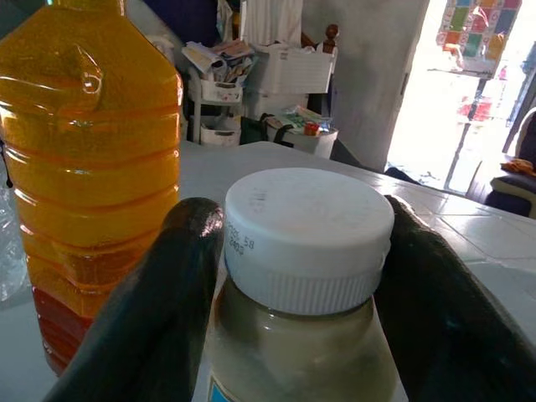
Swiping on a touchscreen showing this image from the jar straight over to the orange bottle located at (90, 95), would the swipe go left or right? left
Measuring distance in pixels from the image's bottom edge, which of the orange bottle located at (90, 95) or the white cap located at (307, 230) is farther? the orange bottle
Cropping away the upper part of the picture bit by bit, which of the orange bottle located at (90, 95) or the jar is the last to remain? the jar
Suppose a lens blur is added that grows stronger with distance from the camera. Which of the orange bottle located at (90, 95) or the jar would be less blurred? the jar
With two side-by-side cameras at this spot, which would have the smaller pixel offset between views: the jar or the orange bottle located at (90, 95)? the orange bottle
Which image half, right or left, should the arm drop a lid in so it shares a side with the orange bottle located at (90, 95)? left
